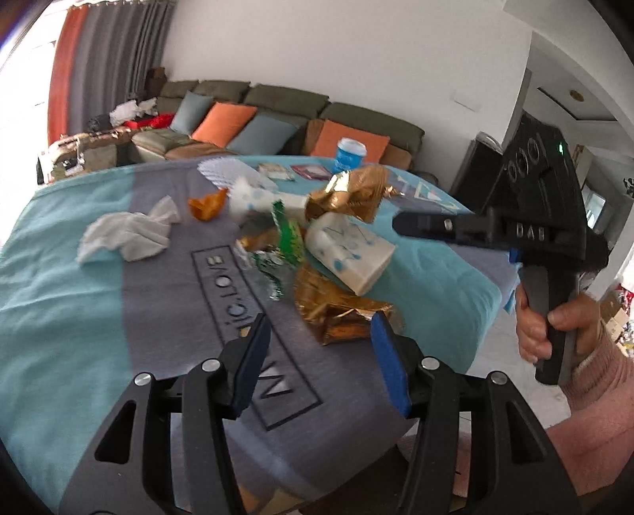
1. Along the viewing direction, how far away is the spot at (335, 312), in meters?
0.15 meters.
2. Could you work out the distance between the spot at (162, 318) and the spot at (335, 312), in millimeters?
111 millimeters.
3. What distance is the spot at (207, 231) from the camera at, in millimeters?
206 millimeters.
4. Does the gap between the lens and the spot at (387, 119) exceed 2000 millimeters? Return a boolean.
False
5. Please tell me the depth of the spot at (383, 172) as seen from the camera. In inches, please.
8 inches.
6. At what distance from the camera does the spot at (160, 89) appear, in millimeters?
2050 millimeters.
